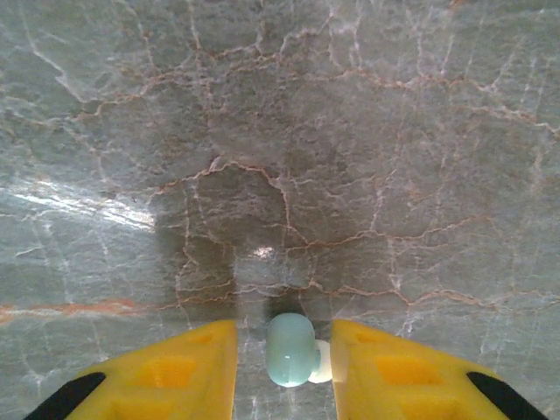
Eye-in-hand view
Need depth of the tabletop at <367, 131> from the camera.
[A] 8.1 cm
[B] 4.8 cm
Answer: [A]
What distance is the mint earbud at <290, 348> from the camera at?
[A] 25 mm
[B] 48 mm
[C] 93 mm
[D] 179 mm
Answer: [C]
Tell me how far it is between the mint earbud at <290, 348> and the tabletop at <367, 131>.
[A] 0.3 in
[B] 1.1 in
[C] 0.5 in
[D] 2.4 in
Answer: [D]
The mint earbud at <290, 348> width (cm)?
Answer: 1.5 cm
